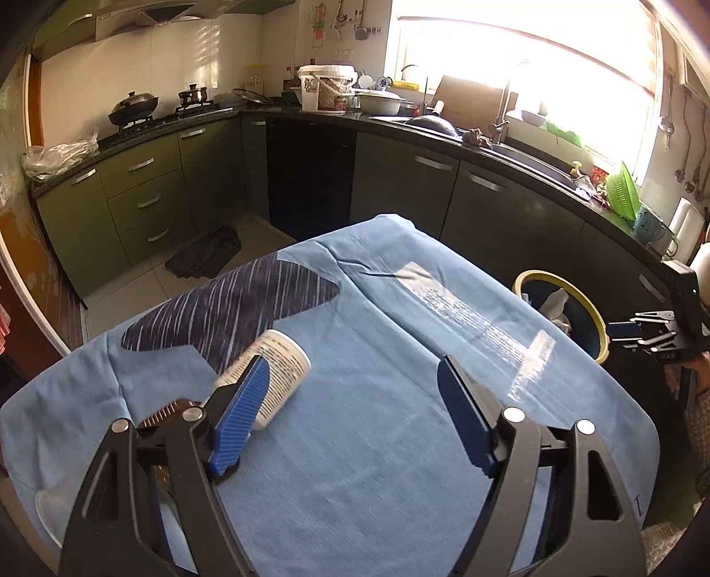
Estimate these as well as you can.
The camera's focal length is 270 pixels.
Compare the depth of the point at (368, 91) and the point at (278, 81). Which is farther? Answer: the point at (278, 81)
Distance of the point at (259, 141) from the lens? Answer: 125.1 cm
Estimate depth: the point at (375, 87). Answer: 114.7 cm
Tell me how far into the scene the point at (573, 204) sits, measured from the camera. Answer: 51.1 cm
